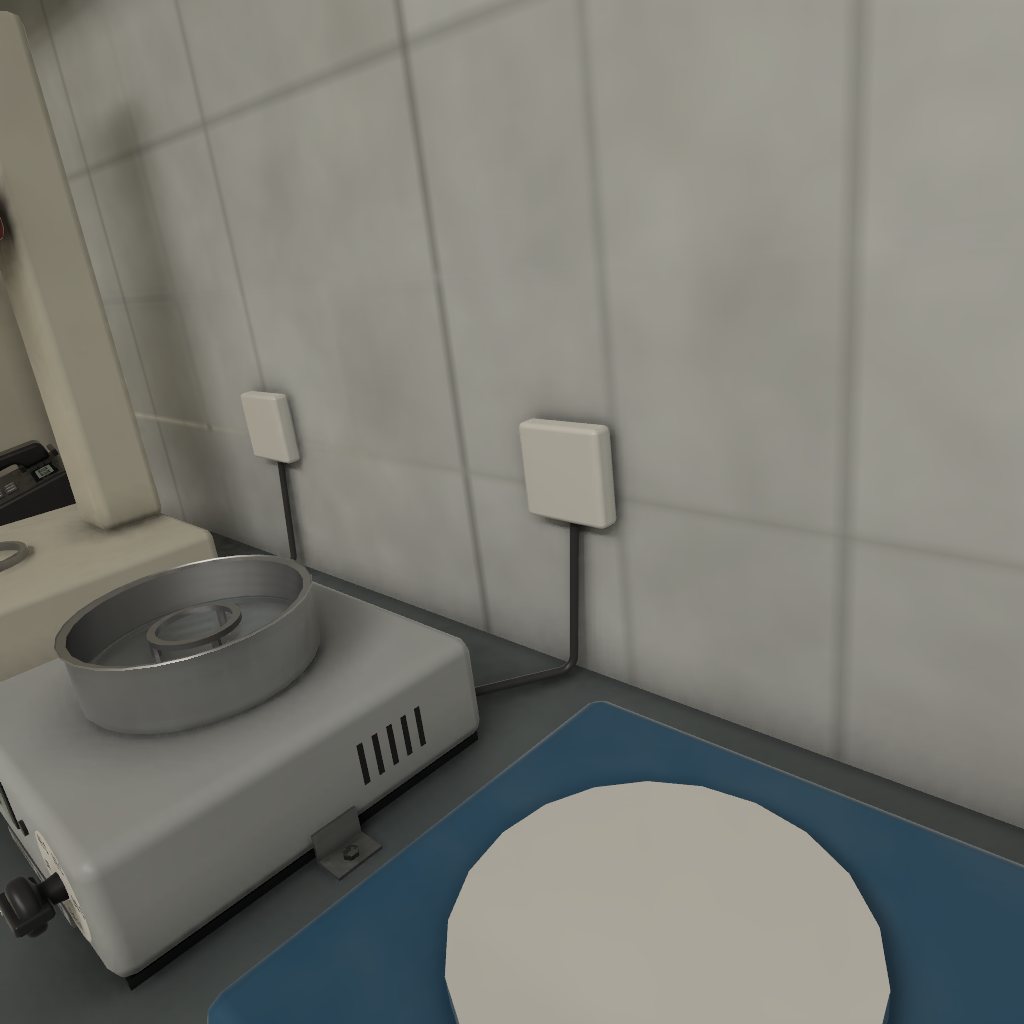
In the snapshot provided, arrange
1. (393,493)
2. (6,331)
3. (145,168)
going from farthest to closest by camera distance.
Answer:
(6,331), (145,168), (393,493)

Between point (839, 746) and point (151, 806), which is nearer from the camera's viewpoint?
point (151, 806)

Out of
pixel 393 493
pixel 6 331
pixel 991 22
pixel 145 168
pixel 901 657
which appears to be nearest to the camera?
pixel 991 22

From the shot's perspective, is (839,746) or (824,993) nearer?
(824,993)

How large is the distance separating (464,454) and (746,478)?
245mm

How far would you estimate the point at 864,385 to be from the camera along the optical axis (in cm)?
39.4

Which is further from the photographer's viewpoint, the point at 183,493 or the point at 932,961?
the point at 183,493

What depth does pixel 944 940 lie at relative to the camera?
270 mm

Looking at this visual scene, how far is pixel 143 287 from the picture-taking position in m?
0.935

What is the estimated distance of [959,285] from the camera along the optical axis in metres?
0.351

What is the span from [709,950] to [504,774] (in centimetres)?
13.9

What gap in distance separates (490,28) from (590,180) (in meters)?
0.116

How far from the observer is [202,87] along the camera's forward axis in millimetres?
712

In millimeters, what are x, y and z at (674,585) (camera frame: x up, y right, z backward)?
(-49, 108, -521)

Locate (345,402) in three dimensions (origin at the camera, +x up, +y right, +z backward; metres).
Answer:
(0.101, -0.153, -0.719)

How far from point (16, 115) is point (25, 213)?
8.3 centimetres

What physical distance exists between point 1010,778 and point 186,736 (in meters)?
0.447

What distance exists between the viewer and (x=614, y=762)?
378 millimetres

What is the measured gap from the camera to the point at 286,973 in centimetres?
28.9

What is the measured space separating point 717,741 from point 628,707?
70 millimetres

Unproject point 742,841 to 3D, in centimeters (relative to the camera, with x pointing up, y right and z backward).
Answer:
(-12.9, 9.0, -30.7)

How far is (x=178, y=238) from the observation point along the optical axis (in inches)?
32.91

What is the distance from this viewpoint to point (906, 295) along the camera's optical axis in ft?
1.205
